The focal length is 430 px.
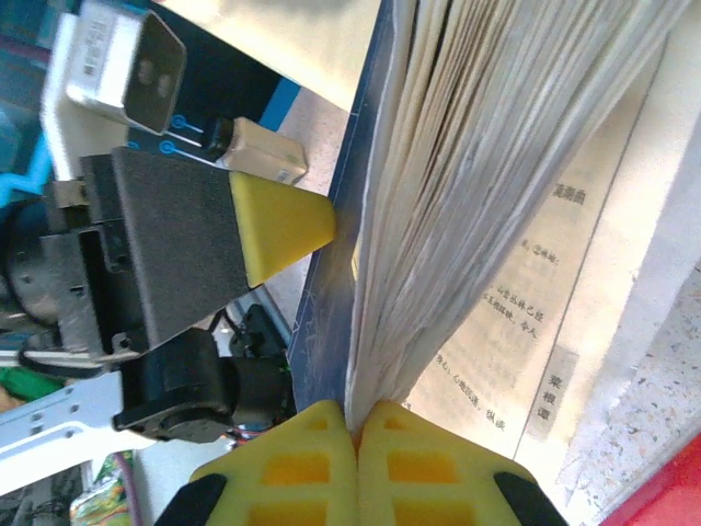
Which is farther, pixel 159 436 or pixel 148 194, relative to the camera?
pixel 159 436

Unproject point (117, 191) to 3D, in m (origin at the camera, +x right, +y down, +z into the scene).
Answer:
(-0.067, -0.022, 0.121)

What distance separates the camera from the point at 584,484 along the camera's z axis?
9.41 inches

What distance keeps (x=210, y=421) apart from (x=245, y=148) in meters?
0.253

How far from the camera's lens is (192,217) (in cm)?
12.3

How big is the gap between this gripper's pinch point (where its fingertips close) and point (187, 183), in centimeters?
8.1

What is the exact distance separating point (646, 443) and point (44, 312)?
0.963 ft

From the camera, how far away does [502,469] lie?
6.3 cm

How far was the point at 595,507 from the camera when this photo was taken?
23.3cm

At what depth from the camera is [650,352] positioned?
0.229m

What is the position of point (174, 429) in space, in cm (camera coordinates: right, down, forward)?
(-13.4, 12.2, 32.1)

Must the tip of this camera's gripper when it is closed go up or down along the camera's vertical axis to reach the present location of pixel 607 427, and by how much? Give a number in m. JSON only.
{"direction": "down", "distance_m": 0.055}

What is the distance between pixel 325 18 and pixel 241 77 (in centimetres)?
23.6

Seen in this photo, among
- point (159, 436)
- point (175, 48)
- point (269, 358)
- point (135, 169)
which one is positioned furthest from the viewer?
point (269, 358)

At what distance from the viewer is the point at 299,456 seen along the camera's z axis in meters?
0.071

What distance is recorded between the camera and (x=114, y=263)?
0.415 feet

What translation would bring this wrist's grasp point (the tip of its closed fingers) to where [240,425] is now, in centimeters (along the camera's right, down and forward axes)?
(-10.8, 11.7, 31.5)

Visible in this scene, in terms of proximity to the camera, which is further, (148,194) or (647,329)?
(647,329)

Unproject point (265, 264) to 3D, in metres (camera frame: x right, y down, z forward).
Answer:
(-0.026, -0.001, 0.127)

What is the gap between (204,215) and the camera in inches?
4.85

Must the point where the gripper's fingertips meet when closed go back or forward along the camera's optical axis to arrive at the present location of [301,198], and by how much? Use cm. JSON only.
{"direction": "forward", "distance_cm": 4.5}

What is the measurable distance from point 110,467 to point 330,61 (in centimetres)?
63.6

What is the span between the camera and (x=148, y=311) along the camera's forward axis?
0.124 metres

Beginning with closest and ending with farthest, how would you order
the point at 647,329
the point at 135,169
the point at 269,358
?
the point at 135,169 < the point at 647,329 < the point at 269,358

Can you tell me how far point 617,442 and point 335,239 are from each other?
203 mm

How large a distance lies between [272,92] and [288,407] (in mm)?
410

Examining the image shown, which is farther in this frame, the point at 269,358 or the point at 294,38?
the point at 269,358
